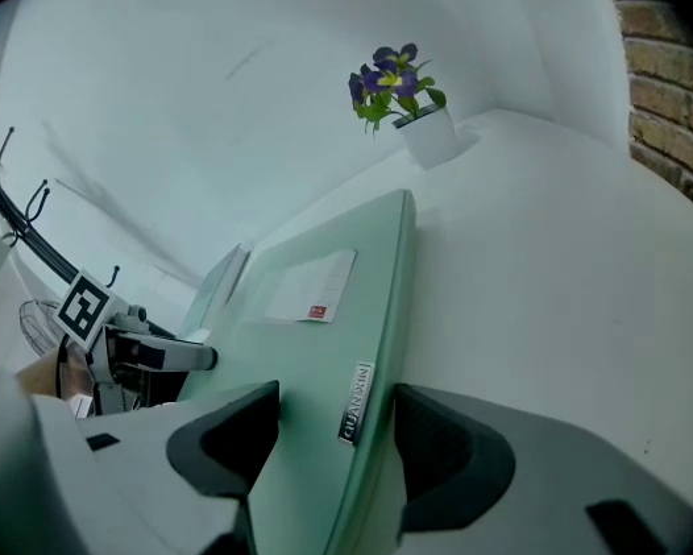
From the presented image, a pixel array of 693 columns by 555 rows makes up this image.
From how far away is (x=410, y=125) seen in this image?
0.194 meters

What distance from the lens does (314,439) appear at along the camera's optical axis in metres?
0.074

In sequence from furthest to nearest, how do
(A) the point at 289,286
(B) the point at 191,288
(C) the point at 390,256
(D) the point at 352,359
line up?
(B) the point at 191,288 > (A) the point at 289,286 > (C) the point at 390,256 > (D) the point at 352,359

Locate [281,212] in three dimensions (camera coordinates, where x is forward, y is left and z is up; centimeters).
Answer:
(43.1, 14.8, 14.9)

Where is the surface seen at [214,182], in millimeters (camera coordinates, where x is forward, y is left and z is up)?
(371, 293, 216)

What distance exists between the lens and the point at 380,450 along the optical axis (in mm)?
68

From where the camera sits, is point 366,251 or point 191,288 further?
point 191,288

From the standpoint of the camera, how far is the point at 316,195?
404 millimetres

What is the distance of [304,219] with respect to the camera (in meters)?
0.385

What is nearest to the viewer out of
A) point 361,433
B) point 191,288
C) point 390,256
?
point 361,433

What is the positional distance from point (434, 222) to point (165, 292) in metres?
0.931

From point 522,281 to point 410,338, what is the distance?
0.281 feet

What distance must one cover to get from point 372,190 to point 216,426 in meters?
0.318

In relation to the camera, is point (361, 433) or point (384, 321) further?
point (384, 321)

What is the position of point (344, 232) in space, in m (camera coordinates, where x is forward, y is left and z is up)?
(0.138, 0.001, 0.032)

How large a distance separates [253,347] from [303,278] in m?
0.059

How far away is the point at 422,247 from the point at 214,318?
35.5cm

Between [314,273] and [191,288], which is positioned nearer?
[314,273]

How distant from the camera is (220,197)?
15.56 inches

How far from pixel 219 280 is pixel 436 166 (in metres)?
0.439

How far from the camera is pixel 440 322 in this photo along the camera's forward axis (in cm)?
12.7

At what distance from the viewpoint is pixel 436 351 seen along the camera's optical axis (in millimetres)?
117

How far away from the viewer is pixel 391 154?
338 mm
